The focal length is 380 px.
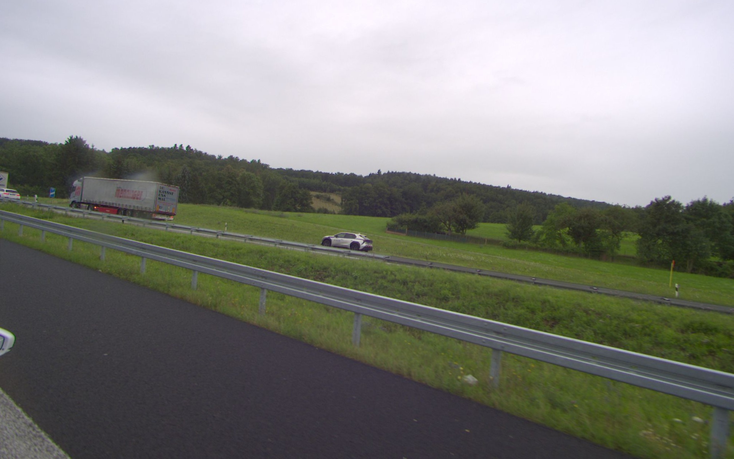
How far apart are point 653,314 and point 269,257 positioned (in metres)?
9.57

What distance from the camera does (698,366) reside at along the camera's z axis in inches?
234

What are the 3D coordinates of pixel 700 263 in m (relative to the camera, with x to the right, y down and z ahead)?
(45.03, 3.10, 51.27)

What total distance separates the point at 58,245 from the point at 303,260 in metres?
7.21

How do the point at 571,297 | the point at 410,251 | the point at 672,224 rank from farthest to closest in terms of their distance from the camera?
the point at 672,224 → the point at 410,251 → the point at 571,297

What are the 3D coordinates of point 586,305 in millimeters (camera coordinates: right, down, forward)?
(4619, 1337, 8008)

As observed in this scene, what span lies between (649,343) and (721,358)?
36.0 inches

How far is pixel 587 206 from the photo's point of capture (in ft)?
183

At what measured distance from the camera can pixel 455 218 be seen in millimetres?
55281

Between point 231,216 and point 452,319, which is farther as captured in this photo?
point 231,216

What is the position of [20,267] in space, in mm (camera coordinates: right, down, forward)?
(-7121, 557, 7715)

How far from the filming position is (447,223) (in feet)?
180

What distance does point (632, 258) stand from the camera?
58.7 m

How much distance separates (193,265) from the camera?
757cm

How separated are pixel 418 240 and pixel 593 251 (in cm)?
2590

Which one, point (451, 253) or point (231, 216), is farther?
point (231, 216)

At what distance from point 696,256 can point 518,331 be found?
60.1 metres

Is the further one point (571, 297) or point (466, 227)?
point (466, 227)

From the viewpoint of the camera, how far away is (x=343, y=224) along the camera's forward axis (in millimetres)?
56970

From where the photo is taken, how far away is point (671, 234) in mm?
52147

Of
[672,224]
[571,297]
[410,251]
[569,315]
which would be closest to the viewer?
[569,315]

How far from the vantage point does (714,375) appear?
18.9ft

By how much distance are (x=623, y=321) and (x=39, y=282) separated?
10.7 m
